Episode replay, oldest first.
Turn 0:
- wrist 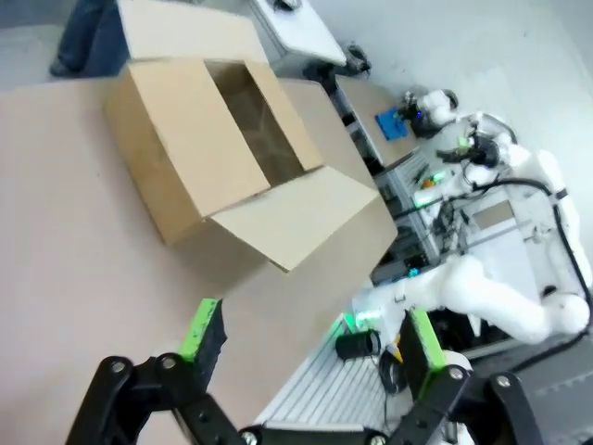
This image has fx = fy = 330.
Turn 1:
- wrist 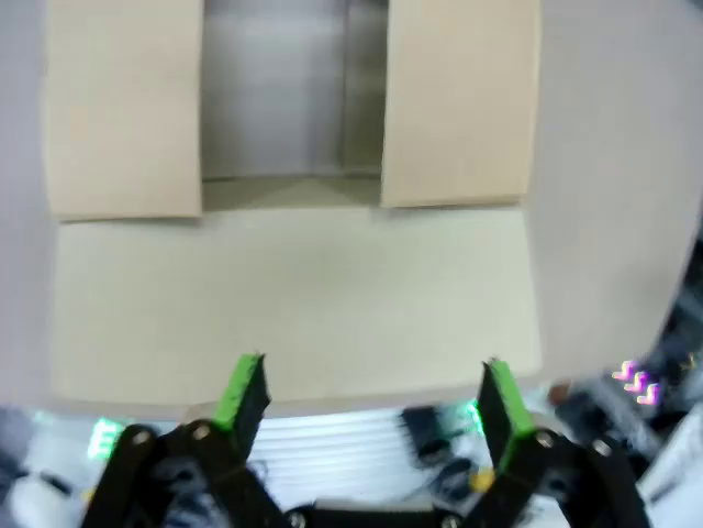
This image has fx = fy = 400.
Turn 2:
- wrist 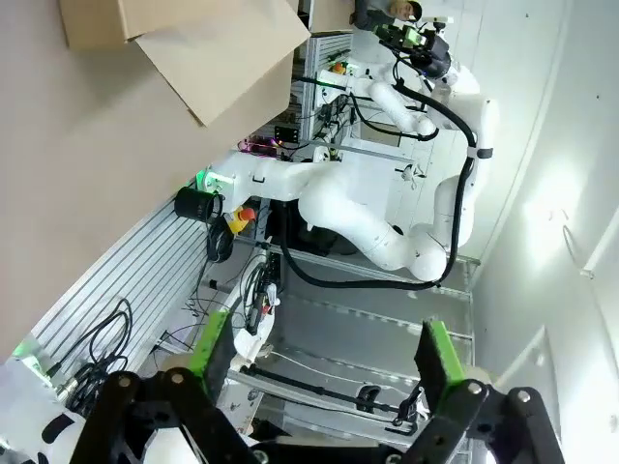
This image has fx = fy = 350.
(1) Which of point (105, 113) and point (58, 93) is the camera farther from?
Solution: Point (105, 113).
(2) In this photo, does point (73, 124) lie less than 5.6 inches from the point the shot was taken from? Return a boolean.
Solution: False
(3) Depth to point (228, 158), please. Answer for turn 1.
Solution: 12.7 inches.
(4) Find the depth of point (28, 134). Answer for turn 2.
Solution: 10.9 inches.
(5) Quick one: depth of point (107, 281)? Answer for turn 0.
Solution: 15.1 inches.
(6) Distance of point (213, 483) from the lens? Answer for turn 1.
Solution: 3.2 inches.
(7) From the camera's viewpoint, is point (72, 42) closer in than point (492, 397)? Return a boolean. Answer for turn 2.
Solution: False
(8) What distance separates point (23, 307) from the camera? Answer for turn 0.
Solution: 11.2 inches.
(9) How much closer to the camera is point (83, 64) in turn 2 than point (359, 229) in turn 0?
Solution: 24.0 inches.
